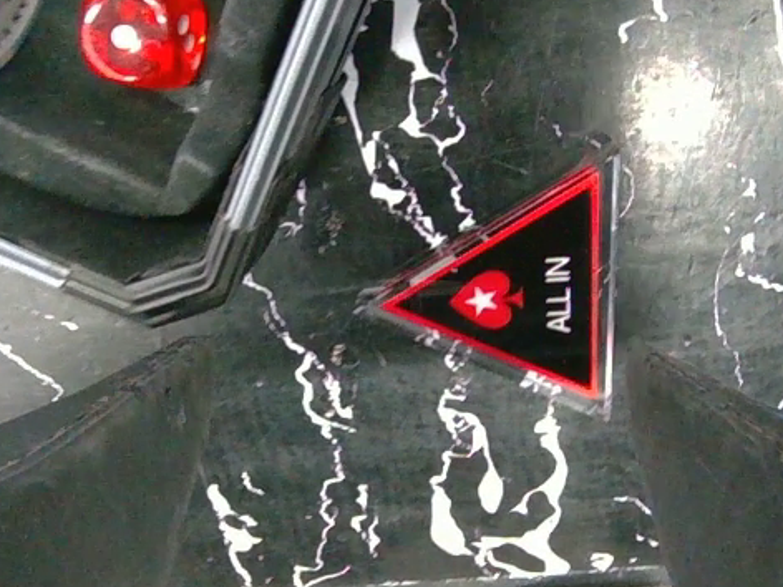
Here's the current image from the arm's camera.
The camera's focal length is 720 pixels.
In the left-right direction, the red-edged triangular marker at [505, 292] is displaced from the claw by 2.1 centimetres to the right.
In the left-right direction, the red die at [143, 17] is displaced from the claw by 4.8 centimetres to the left.
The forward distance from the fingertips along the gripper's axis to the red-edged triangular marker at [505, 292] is 2.3 centimetres.
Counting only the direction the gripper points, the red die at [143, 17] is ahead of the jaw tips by 3.5 centimetres.
